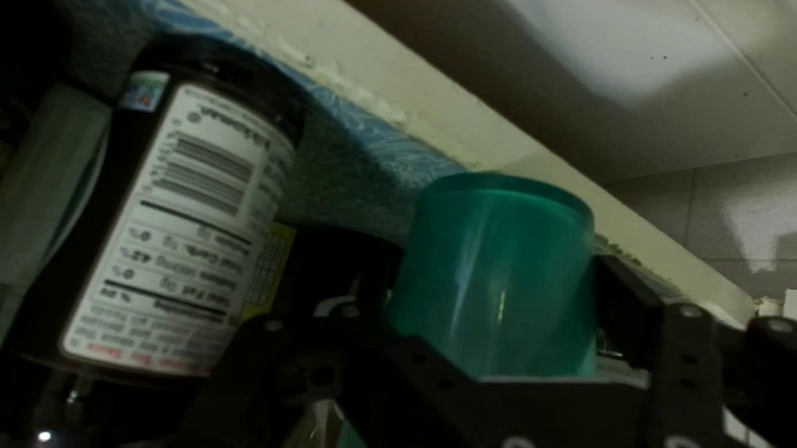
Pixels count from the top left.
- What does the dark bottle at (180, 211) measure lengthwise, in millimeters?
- Estimated 77 millimeters.
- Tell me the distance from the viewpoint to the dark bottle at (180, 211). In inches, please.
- Roughly 3.8 inches from the viewpoint.
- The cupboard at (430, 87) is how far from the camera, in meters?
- The camera is 0.133 meters from the cupboard at (430, 87).
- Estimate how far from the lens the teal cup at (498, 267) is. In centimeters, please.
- Close to 13.9 centimeters.
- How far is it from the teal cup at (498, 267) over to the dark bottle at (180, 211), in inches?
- Straight line: 3.5 inches.
